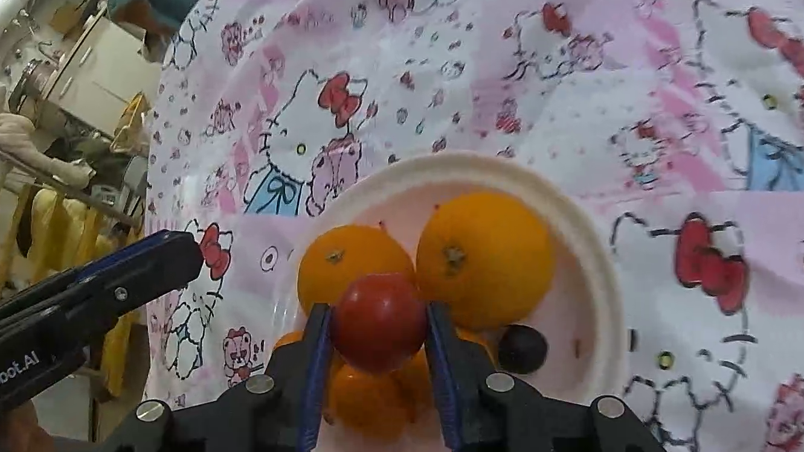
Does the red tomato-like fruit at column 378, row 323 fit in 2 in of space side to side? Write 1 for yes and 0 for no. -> 1
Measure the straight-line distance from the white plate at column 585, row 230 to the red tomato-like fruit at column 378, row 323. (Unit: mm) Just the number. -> 101
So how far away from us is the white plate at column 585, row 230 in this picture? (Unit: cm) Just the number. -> 14.5
